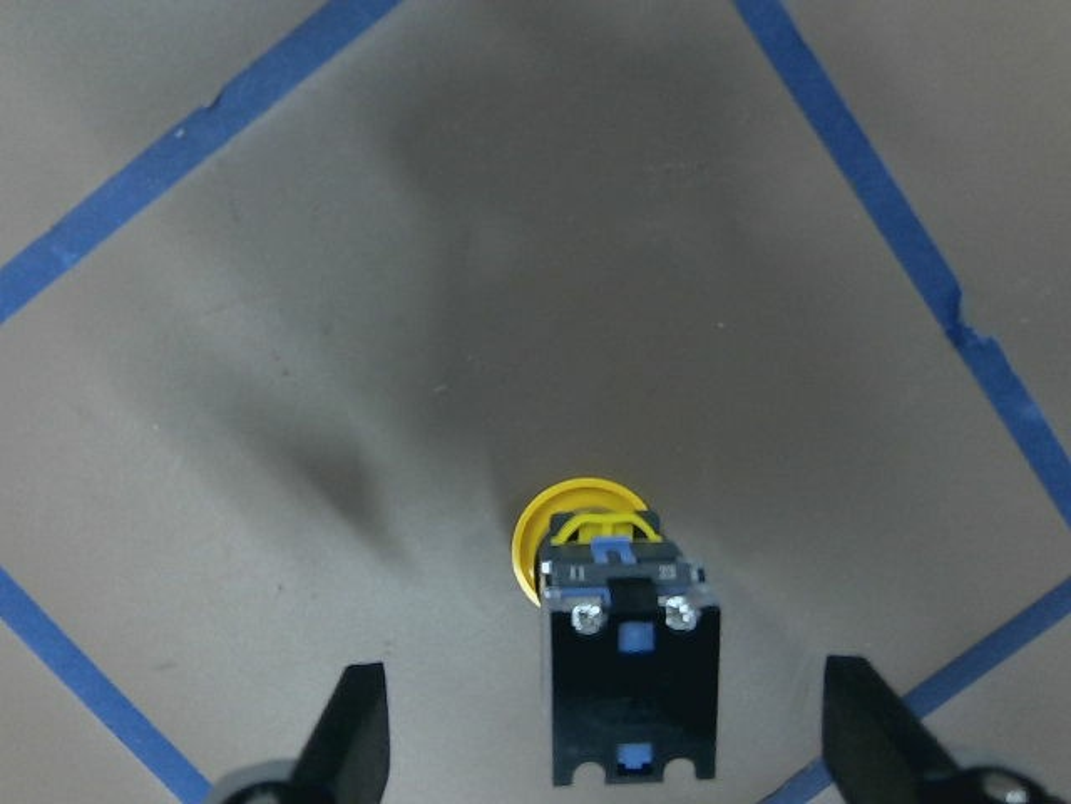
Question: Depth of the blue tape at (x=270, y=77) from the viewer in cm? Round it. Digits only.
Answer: 18

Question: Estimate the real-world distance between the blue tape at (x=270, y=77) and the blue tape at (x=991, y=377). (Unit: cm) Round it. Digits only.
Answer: 20

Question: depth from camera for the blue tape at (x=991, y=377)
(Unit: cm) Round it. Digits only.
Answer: 21

